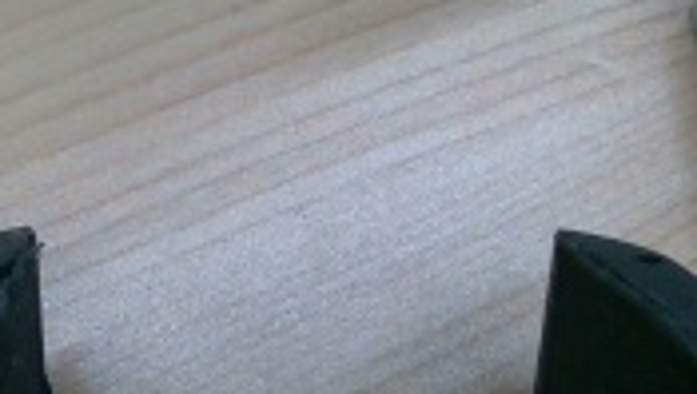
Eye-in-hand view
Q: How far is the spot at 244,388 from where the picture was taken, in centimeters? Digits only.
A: 10.7
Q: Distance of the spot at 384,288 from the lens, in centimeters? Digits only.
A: 11.7
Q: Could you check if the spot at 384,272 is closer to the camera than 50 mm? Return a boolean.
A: false
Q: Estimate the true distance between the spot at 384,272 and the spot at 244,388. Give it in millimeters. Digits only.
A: 25
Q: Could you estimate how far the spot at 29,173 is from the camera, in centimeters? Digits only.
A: 11.9
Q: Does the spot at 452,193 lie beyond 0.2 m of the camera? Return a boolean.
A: false
